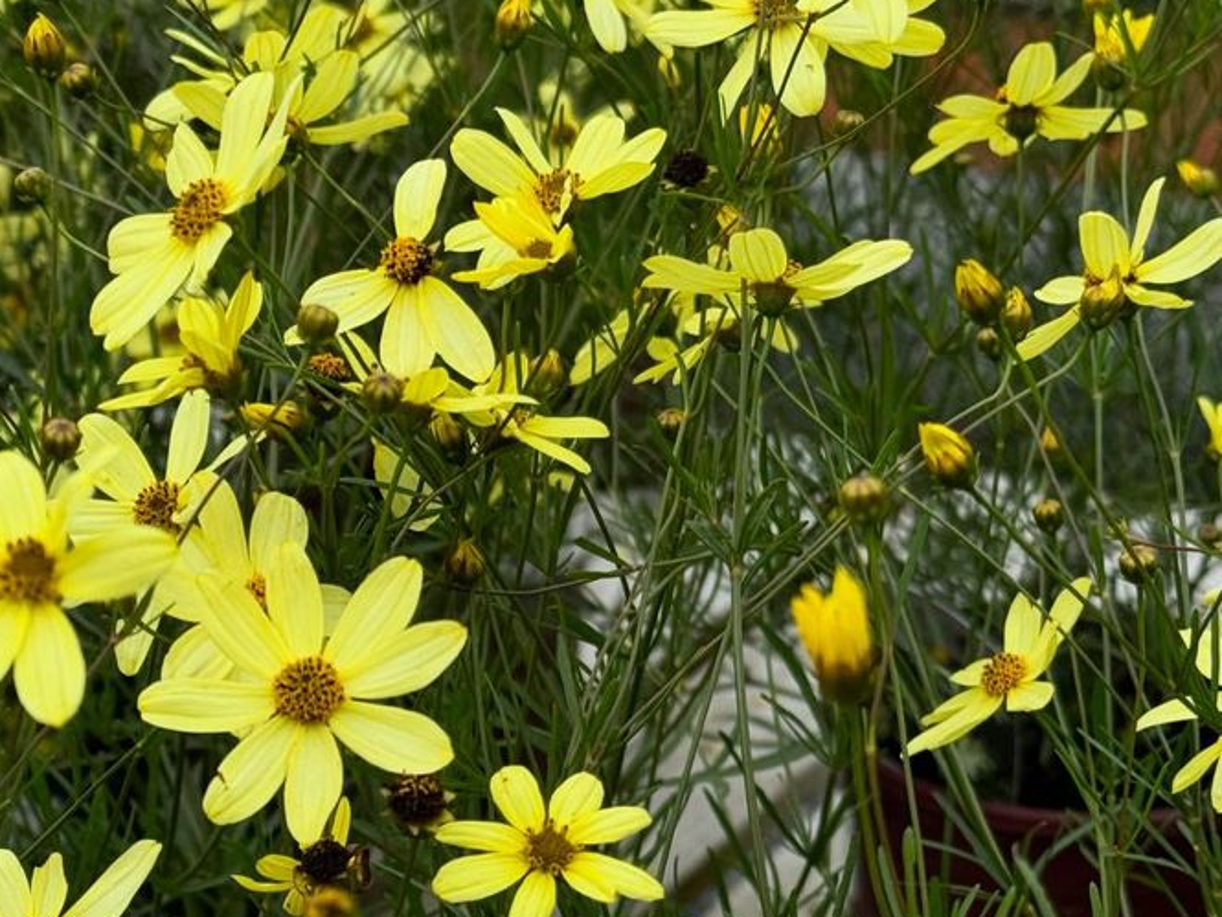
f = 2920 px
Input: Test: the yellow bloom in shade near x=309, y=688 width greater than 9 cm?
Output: no
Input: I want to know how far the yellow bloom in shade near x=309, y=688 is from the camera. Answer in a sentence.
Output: The distance from the camera to the yellow bloom in shade near x=309, y=688 is 44 cm.
